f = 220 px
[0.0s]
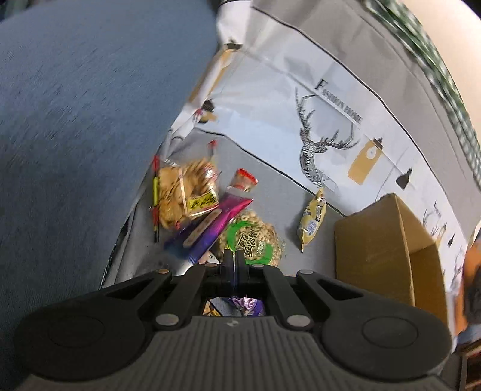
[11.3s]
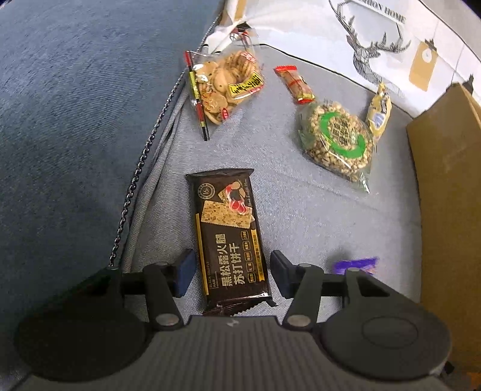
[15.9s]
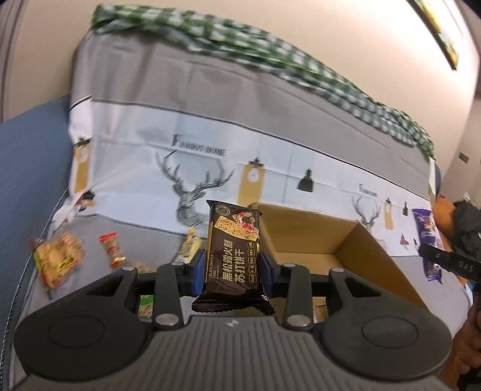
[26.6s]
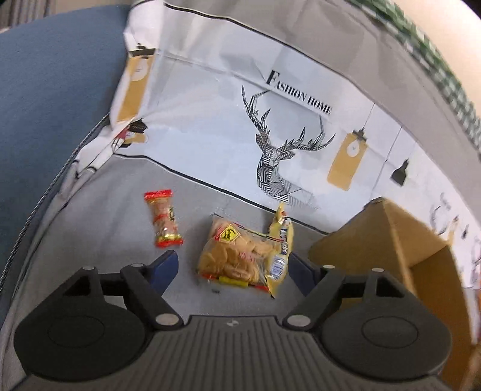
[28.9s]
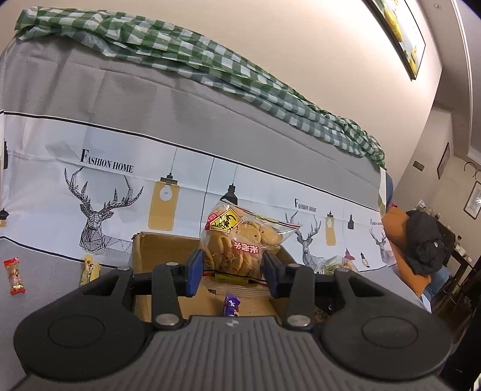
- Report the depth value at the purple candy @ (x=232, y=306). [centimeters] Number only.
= 33.3
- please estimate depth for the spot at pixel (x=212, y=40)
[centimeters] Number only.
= 56.4
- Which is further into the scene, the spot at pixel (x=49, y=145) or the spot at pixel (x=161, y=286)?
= spot at pixel (x=49, y=145)
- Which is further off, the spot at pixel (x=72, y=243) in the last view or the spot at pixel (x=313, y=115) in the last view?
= spot at pixel (x=313, y=115) in the last view
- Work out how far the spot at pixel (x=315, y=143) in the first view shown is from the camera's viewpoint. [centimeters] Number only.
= 45.7
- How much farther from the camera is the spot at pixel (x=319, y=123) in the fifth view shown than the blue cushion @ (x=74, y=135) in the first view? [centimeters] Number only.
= 64.7
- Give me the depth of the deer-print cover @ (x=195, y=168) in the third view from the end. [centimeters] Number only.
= 52.5
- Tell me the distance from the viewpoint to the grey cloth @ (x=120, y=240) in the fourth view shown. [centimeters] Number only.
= 20.1
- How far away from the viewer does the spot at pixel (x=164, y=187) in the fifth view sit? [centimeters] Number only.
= 49.6
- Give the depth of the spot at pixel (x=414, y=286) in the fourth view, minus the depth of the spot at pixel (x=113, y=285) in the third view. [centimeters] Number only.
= 24.0
